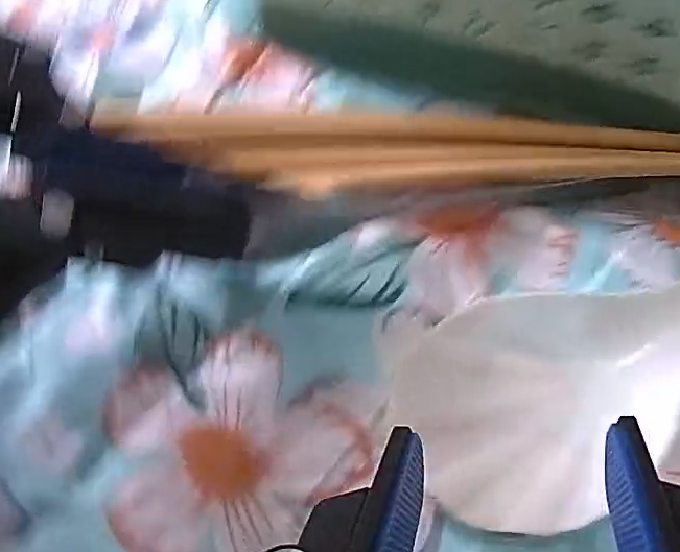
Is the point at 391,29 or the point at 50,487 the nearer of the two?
the point at 50,487

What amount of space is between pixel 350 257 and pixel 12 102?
0.11m

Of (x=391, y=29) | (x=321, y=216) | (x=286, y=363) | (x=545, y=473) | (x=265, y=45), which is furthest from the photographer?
(x=265, y=45)

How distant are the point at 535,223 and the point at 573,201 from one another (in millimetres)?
17

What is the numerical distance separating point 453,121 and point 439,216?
33 millimetres

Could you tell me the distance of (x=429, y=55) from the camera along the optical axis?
21.7 centimetres

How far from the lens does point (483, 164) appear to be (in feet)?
0.64

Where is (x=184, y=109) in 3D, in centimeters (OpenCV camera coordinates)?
(-5.8, -5.8, 22.1)

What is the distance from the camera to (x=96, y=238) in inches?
5.46

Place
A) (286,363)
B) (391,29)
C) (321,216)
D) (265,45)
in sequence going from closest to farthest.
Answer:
(286,363) → (321,216) → (391,29) → (265,45)

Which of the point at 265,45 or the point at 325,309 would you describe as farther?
the point at 265,45

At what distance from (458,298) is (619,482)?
0.294ft

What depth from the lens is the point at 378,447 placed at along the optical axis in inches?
6.22

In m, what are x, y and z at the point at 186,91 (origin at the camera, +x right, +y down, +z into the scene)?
(-0.059, -0.067, 0.228)

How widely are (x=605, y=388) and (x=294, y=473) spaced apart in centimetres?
8.5

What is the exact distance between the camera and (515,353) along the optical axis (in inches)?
6.65

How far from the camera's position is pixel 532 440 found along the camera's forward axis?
156 millimetres

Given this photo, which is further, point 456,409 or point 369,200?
point 369,200

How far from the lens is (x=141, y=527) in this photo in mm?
146

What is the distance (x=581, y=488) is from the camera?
0.484ft

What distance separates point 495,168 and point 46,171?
0.430 ft

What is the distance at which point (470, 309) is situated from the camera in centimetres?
17.8

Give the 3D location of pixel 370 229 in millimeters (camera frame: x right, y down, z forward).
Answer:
(9, -14, 194)
